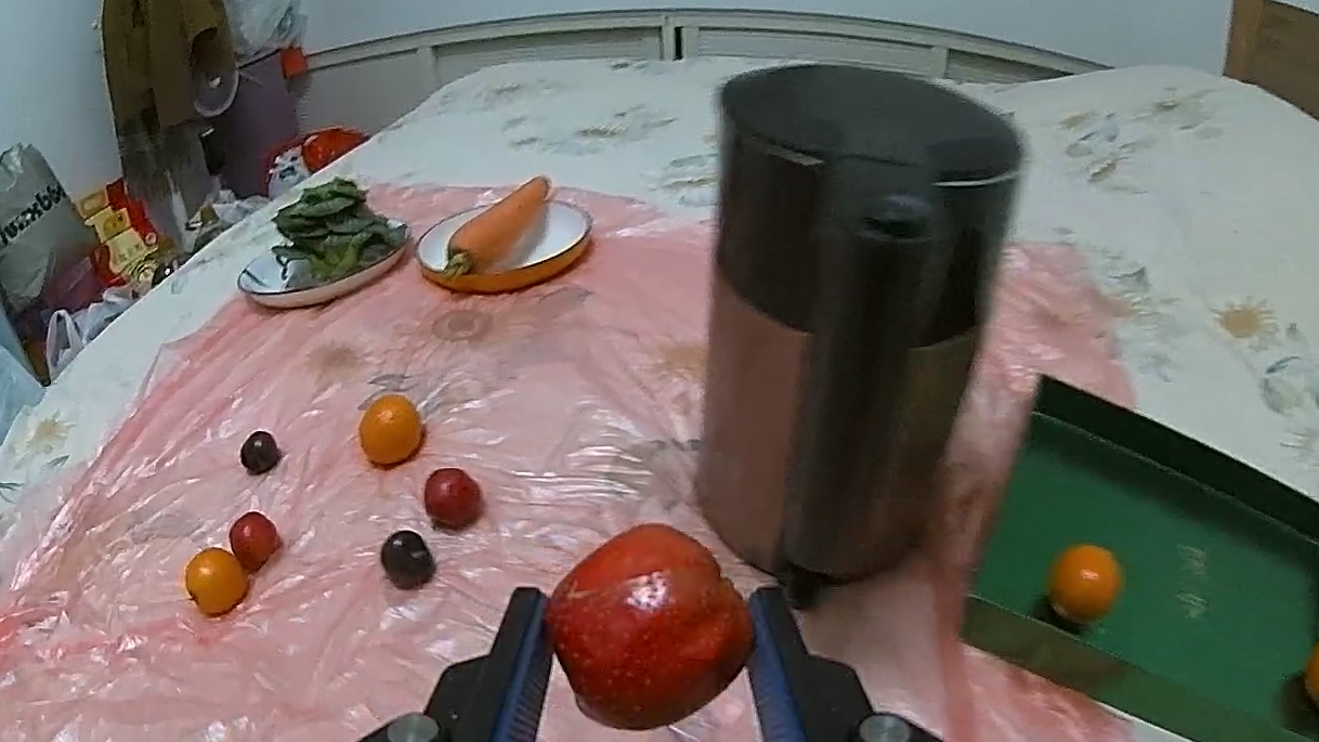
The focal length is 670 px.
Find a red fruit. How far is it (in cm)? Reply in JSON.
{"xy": [650, 632], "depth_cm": 9.7}
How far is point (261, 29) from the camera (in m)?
1.610
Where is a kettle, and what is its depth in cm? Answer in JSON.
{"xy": [866, 192], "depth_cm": 16.9}
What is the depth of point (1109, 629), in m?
0.285
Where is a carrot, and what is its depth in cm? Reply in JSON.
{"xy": [487, 235], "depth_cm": 56.9}
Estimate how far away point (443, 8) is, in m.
1.738
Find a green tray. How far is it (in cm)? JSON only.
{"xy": [1088, 470], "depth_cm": 37.5}
